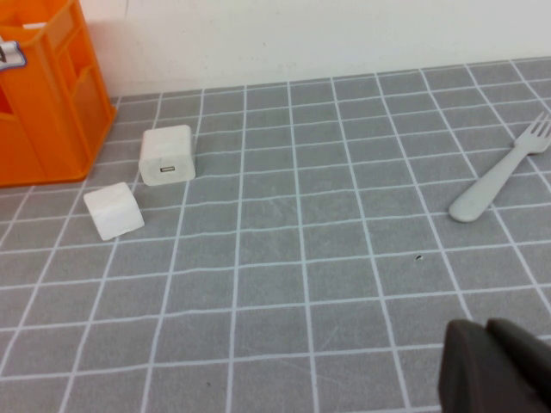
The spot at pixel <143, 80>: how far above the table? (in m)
0.017
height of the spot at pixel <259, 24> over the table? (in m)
0.070
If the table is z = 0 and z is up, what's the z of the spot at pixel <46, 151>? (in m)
0.037
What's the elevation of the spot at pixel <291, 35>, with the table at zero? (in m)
0.054
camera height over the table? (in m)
0.270
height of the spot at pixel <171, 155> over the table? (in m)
0.027
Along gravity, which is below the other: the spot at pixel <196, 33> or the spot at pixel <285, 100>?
spot at pixel <285, 100>
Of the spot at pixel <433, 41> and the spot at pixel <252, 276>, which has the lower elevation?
spot at pixel <252, 276>
